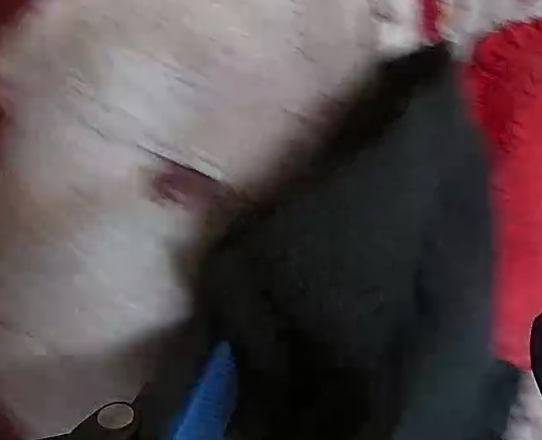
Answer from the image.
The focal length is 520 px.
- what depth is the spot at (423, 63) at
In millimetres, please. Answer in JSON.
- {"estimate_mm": 174}
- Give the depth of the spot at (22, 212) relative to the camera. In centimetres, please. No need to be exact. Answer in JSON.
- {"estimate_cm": 10}
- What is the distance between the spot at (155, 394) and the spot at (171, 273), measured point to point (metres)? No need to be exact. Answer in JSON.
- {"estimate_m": 0.03}
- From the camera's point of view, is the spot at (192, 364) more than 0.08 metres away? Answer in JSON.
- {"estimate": true}
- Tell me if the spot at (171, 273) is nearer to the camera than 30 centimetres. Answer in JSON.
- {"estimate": true}
